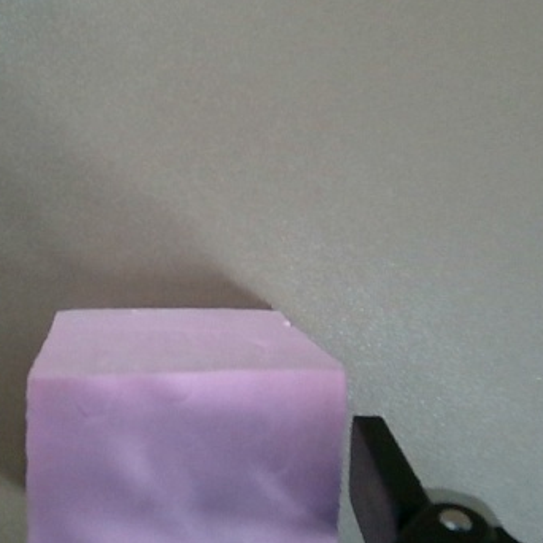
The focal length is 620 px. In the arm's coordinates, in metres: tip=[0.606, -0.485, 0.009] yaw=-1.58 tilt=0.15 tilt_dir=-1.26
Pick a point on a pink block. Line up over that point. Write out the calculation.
Pink block: at (186, 453)
Where the gripper would land: (171, 445)
Error right in the image ≈ 0.000 m
Error up in the image ≈ 0.019 m
Image right, in the arm's axes = (cos(yaw), sin(yaw)) = (cos(-1.58), sin(-1.58)) = (-0.009, -1.000)
Image up, in the arm's axes = (-sin(yaw), cos(yaw)) = (1.000, -0.009)
Move = error right · image right + error up · image up = 0.000 · (-0.009, -1.000) + 0.019 · (1.000, -0.009) = (0.019, 0.000) m
New position = tip + move = (0.606, -0.485) + (0.019, 0.000) = (0.625, -0.485) m
Distance to move = √(0.019² + 0.000²) = 0.019 m
Lined up to begin with (within 0.02 m)? 0.019 < 0.02, so yes
